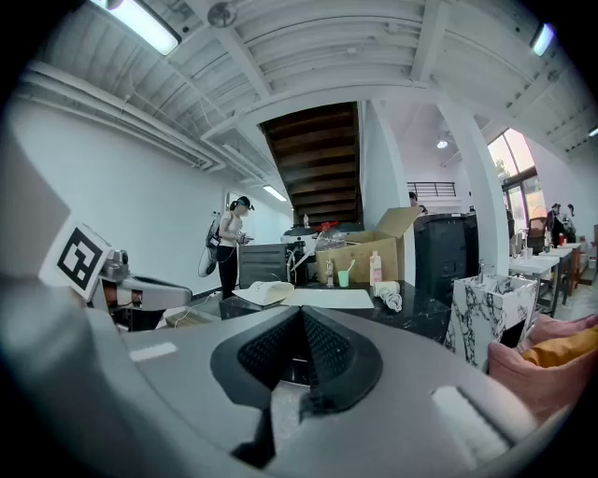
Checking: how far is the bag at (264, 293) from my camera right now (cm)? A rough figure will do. 62
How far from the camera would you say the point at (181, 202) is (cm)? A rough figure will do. 177
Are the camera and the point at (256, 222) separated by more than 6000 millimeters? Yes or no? No
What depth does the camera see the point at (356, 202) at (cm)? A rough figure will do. 245
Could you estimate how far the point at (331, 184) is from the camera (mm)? 2266
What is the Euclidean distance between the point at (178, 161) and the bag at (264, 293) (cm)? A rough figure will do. 256
